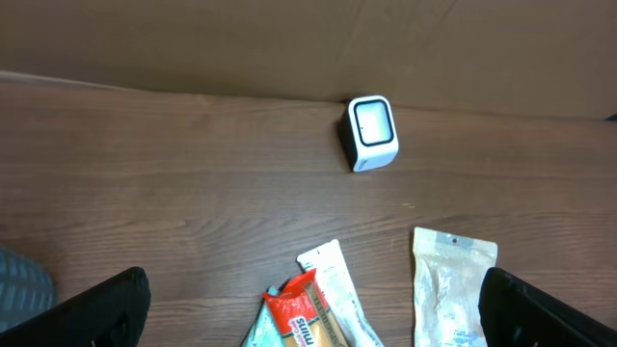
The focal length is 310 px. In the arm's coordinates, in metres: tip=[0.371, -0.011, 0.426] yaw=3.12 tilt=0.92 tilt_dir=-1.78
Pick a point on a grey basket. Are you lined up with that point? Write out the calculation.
Grey basket: pixel (26, 283)
Where the gripper would land if it went straight down: (242, 314)
Offset right in the image ≈ -0.253 m
Offset up in the image ≈ 0.028 m
Image right, in the arm's axes = (cos(yaw), sin(yaw)) = (cos(3.12), sin(3.12)) = (-1.000, 0.022)
Image up, in the arm's axes = (-sin(yaw), cos(yaw)) = (-0.022, -1.000)
Move = offset right × image right + offset up × image up = -0.253 × (-1.000, 0.022) + 0.028 × (-0.022, -1.000) = (0.252, -0.034) m
Target = tip + move = (0.371, -0.011) + (0.252, -0.034) = (0.623, -0.045) m
Length of the move = √(0.252² + (-0.034)²) = 0.254 m
Lined up (within 0.02 m)? 0.254 ≥ 0.02, so no
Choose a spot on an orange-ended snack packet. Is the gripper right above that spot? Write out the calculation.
Orange-ended snack packet: pixel (307, 326)
Where the gripper would land if it went straight down: (242, 314)
Offset right in the image ≈ 0.090 m
Offset up in the image ≈ -0.015 m
Image right, in the arm's axes = (cos(yaw), sin(yaw)) = (cos(3.12), sin(3.12)) = (-1.000, 0.022)
Image up, in the arm's axes = (-sin(yaw), cos(yaw)) = (-0.022, -1.000)
Move = offset right × image right + offset up × image up = 0.090 × (-1.000, 0.022) + (-0.015) × (-0.022, -1.000) = (-0.090, 0.017) m
Target = tip + move = (0.371, -0.011) + (-0.090, 0.017) = (0.281, 0.006) m
Length of the move = √((-0.090)² + 0.017²) = 0.092 m
Lined up (within 0.02 m)? 0.092 ≥ 0.02, so no
